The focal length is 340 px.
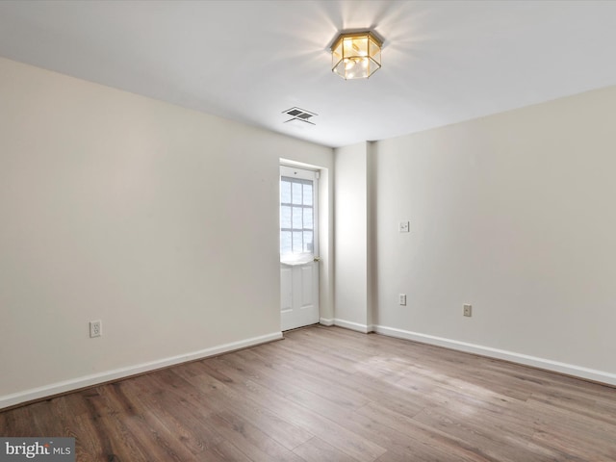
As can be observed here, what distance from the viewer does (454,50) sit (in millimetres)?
2102

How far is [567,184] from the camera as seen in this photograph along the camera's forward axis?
2.80 metres

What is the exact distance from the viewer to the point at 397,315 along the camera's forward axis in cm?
391

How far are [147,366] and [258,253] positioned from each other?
143 centimetres

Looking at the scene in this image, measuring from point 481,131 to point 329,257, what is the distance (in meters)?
2.22

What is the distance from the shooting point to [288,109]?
10.1ft

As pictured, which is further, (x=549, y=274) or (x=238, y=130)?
(x=238, y=130)

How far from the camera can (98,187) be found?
2.61m

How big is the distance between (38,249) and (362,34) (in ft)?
8.31

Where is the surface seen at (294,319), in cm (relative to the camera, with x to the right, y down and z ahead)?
(-17, 109, 420)

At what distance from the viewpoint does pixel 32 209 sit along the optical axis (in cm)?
233

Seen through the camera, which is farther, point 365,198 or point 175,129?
point 365,198

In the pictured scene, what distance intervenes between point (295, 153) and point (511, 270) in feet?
8.32

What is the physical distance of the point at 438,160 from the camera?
11.7 ft

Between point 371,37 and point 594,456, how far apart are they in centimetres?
253

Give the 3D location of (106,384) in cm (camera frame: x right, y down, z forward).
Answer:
(-153, 116, 258)

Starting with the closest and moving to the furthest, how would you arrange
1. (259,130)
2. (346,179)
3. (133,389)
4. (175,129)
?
(133,389), (175,129), (259,130), (346,179)

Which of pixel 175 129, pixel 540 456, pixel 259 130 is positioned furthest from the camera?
pixel 259 130

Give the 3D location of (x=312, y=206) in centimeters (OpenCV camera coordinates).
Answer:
(6, -32, 446)

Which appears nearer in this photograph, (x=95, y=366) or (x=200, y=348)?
(x=95, y=366)

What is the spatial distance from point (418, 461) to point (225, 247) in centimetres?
235

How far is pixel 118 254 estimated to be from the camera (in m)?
2.69

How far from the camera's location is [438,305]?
3.58 m
